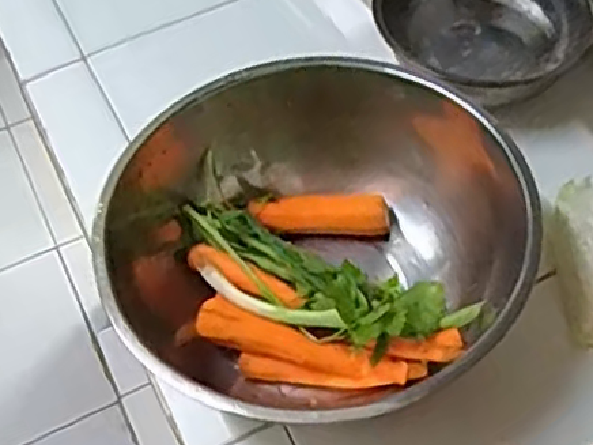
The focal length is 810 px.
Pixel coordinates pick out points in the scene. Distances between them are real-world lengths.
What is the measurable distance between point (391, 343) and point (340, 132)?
6.58 inches

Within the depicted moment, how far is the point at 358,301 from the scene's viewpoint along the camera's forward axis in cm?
51.2

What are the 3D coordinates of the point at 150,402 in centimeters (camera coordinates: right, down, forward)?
(-27.6, 34.0, 154.7)

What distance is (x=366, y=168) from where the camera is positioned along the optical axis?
1.973 feet

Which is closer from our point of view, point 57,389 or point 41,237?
point 57,389

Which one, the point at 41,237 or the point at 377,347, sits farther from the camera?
the point at 41,237

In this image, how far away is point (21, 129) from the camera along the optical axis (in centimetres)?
205.7

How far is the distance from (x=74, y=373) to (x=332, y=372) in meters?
1.197

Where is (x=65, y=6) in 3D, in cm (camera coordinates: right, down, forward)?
(-28.9, -27.2, 104.8)

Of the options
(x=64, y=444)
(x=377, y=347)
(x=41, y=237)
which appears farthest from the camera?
(x=41, y=237)

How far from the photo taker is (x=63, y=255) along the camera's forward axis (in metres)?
1.692

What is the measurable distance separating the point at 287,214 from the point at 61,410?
1125mm

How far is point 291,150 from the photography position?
0.595 m

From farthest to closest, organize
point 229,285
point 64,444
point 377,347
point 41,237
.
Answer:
1. point 41,237
2. point 64,444
3. point 229,285
4. point 377,347

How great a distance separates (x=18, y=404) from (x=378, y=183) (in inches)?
47.71

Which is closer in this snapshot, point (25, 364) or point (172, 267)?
point (172, 267)

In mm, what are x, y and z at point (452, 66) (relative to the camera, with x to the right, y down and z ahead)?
(138, -138, 717)

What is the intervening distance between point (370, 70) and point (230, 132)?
0.108 metres

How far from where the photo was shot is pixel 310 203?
23.40 inches

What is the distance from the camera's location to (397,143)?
0.589m

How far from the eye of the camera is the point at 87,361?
1.608m

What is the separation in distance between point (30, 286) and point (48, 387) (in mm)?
218

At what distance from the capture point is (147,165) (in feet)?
1.854
